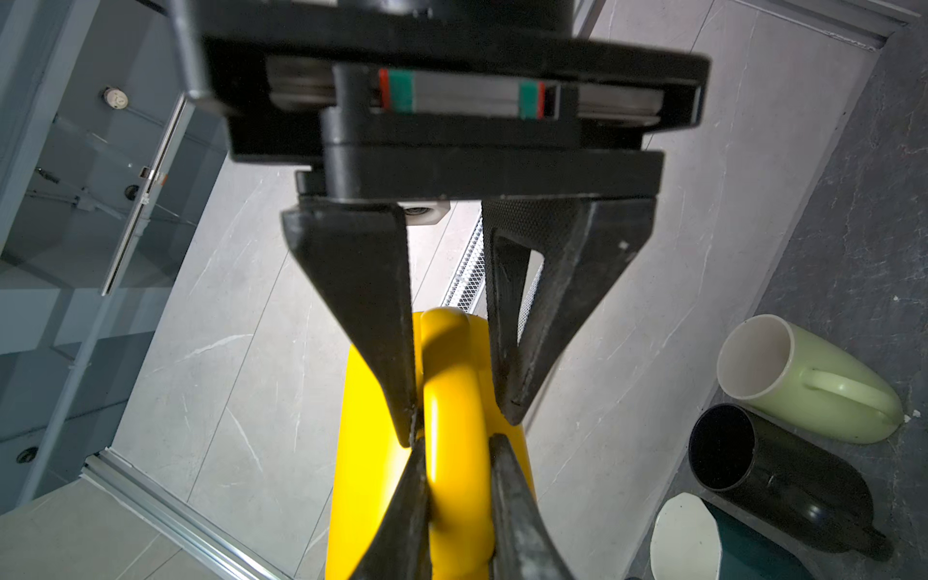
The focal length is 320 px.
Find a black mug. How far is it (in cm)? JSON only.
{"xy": [778, 476], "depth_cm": 26.2}
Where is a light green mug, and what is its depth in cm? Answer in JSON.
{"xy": [784, 371], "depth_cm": 26.8}
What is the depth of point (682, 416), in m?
0.52
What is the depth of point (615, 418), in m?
0.53
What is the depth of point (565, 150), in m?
0.06
